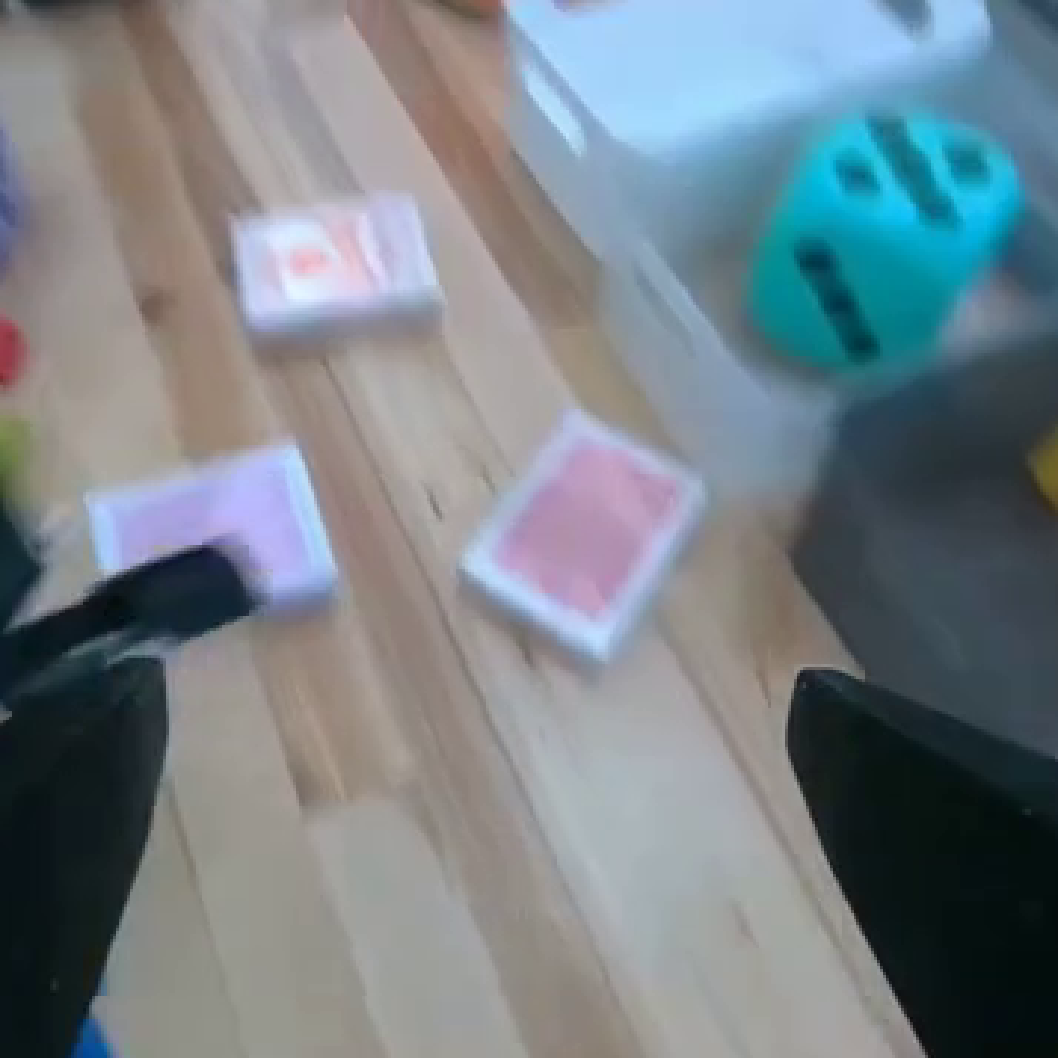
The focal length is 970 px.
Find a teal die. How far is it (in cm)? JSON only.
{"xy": [902, 205], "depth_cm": 37.1}
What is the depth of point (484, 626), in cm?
39.0
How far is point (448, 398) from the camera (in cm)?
44.6
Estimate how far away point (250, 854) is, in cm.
34.9
